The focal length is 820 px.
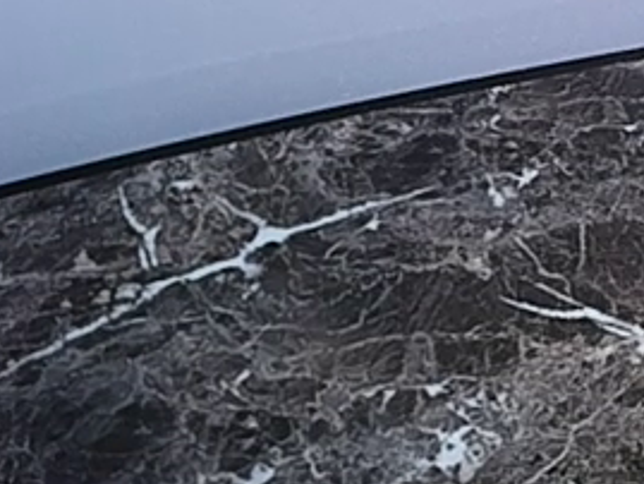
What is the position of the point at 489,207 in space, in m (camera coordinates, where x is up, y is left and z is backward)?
(0.020, -0.098, -0.472)

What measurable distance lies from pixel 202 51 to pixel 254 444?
0.832ft

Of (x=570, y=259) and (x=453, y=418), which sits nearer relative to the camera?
(x=453, y=418)

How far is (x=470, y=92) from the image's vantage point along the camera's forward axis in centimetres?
54.8

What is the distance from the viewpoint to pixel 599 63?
1.893 ft

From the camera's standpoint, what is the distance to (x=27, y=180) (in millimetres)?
515

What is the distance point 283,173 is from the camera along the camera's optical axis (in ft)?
1.612

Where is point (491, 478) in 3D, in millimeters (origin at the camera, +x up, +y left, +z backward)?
(-104, -78, -355)

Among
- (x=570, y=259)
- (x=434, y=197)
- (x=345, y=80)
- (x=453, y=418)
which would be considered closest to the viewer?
(x=453, y=418)

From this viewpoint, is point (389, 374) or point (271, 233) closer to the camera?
point (389, 374)

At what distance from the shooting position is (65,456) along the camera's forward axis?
1.180 feet

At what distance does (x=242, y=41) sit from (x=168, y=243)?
0.142m

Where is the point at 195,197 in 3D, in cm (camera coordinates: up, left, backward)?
(2.6, 7.4, -47.8)

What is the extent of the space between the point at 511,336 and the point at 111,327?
20.5 centimetres

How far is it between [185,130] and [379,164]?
0.435ft

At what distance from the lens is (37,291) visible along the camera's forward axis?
1.405ft

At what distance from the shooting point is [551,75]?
0.563m

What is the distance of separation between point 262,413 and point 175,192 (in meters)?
0.161

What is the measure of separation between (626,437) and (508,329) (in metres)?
0.082

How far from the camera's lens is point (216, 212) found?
0.470 meters

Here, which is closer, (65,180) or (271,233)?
(271,233)

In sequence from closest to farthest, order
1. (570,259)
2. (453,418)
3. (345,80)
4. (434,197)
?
(453,418) → (570,259) → (434,197) → (345,80)

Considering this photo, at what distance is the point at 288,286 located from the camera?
432 mm
